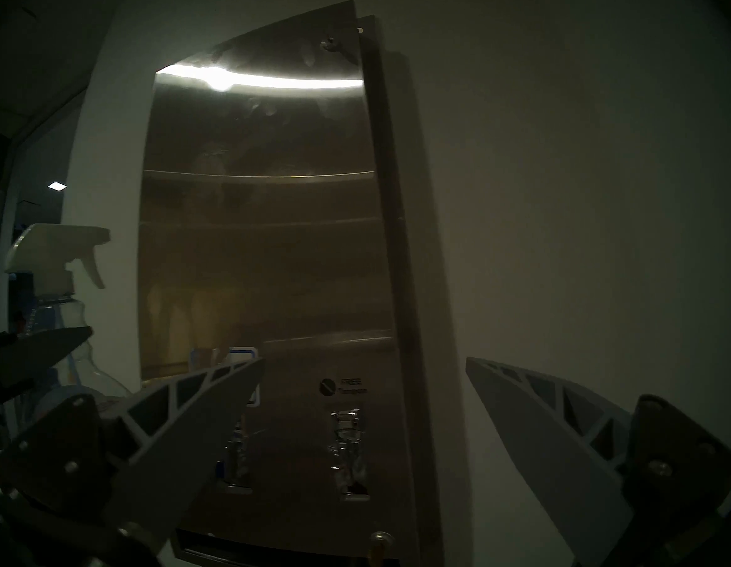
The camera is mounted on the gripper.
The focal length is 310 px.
Which sits closer to the camera, the point at (446, 15) or the point at (382, 281), in this frame?
The point at (382, 281) is closest.
The panel seen at (265, 232) nearer to the lens than the point at (156, 14)? True or false?
true
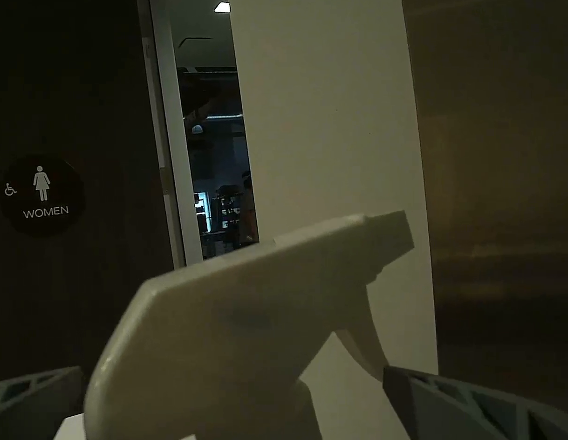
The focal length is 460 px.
Which sits closer to the camera, the point at (61, 66) or the white trigger nozzle seen at (245, 330), in this frame?
The white trigger nozzle seen at (245, 330) is closest.
The point at (147, 221) nearer to the lens than the point at (533, 302)? True or false?
false
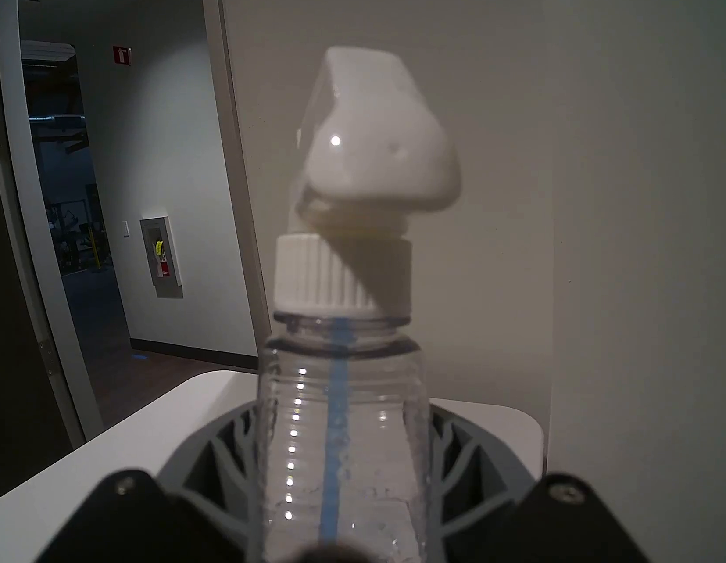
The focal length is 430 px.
Which sits closer to the camera, the point at (1, 393) or the cleaner bottle seen at (344, 437), in this frame?
The cleaner bottle seen at (344, 437) is closest.
The point at (695, 58) nearer to the lens than the point at (199, 361)? True or false?
true
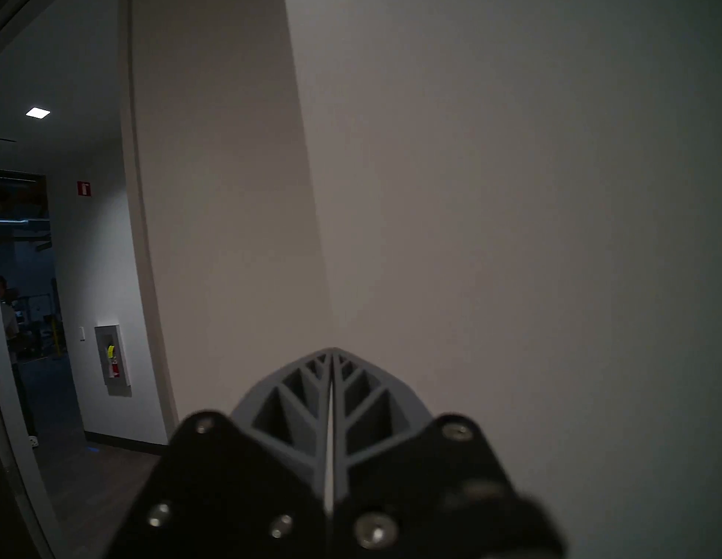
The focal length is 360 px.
Which sits closer to the camera, the point at (451, 175) or the open doorway seen at (54, 248), in this frame?
The point at (451, 175) is closest.
The point at (70, 205) nearer to the lens than the point at (545, 35)? True or false?
false
